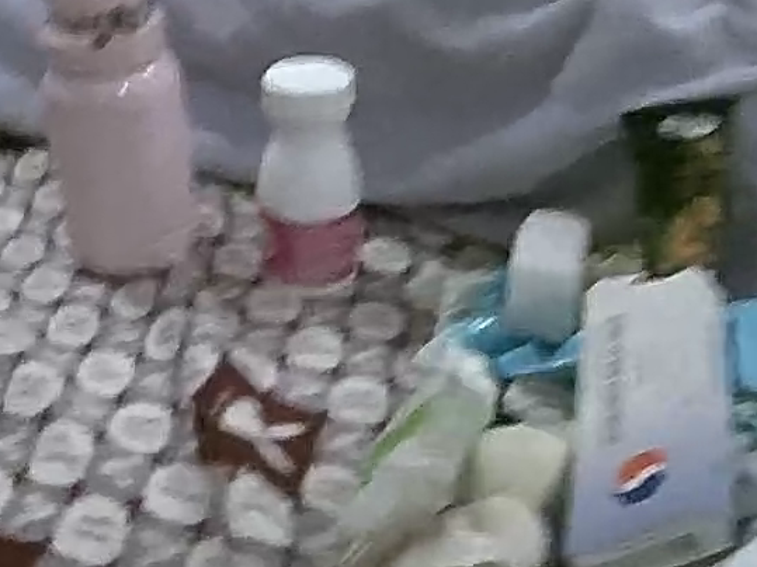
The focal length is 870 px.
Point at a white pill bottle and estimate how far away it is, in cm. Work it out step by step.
Location: (309, 169)
Endpoints: (305, 56), (311, 285)
Size in pixels = √((311 − 305)² + (285 − 56)²) = 229 px
Real size ≈ 10.8 cm
Depth = focal length × real size / size in pixels = 870 × 10.8 / 229 = 41.0 cm
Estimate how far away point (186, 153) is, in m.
0.414
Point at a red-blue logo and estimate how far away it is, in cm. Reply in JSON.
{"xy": [645, 472], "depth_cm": 22.8}
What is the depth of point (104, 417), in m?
0.352
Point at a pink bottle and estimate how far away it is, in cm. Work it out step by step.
Location: (114, 111)
Endpoints: (43, 119), (183, 92)
Size in pixels = √((183 − 43)² + (119 − 92)²) = 143 px
Real size ≈ 6.6 cm
Depth = focal length × real size / size in pixels = 870 × 6.6 / 143 = 40.2 cm
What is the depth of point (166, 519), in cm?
31.0
